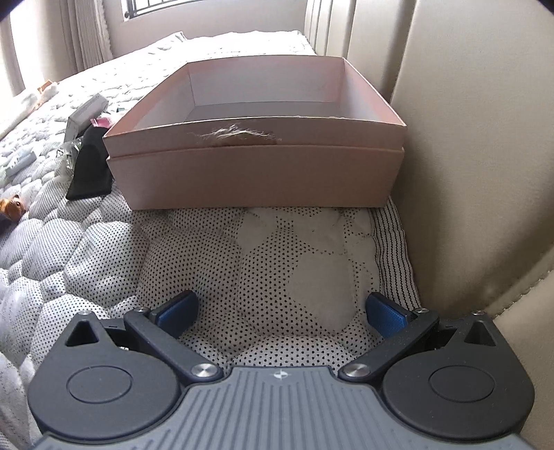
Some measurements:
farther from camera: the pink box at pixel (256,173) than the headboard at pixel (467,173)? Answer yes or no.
Yes
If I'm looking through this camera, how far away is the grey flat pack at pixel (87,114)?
9.4in
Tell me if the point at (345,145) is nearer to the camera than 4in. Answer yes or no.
No
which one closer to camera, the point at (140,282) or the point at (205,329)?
The point at (205,329)
